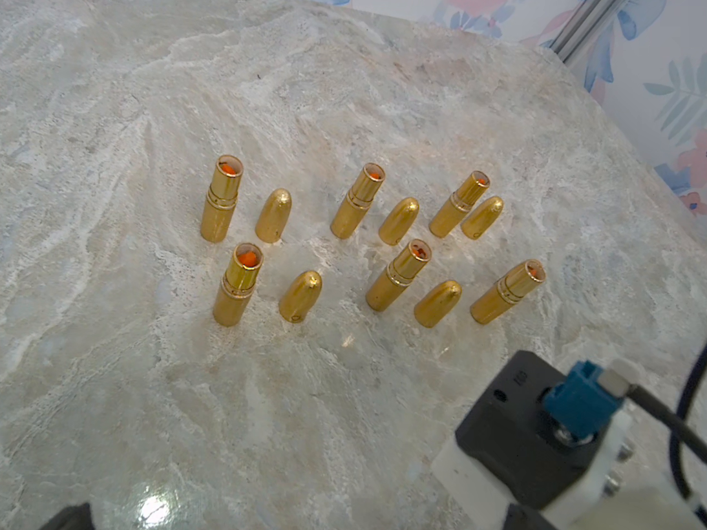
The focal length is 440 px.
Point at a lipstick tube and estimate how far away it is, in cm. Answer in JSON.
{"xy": [413, 257], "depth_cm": 26.9}
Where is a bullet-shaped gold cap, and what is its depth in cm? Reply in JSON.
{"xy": [302, 295], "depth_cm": 26.3}
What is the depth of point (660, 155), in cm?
63.6
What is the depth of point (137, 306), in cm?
25.4
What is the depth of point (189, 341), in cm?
25.3
